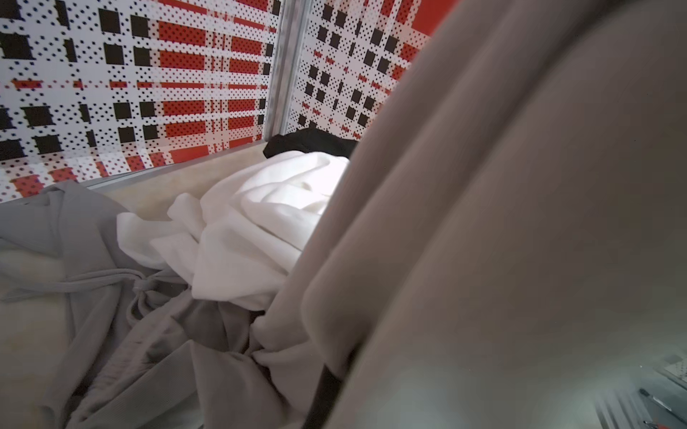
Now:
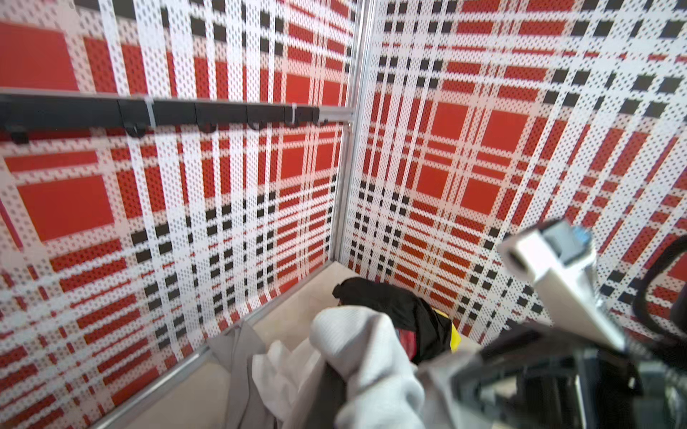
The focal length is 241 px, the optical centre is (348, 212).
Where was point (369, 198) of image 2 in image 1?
[335, 40]
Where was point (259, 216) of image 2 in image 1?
out of view
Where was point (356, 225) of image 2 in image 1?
[309, 89]
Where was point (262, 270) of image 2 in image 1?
[128, 105]
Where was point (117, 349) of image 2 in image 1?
out of view
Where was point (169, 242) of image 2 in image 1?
out of view
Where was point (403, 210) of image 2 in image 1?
[384, 64]
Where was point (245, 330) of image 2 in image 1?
[74, 194]
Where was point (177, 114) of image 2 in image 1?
out of view
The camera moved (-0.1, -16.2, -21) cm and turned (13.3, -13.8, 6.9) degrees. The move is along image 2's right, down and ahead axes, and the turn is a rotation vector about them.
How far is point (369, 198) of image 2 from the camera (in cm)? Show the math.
In image 1: (335, 40)
Lens distortion: small, but non-square pixels can throw off triangulation
Estimated depth ≈ 73.9 cm
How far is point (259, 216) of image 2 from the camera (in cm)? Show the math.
In image 1: out of view, so can't triangulate
Estimated depth ≈ 55.3 cm
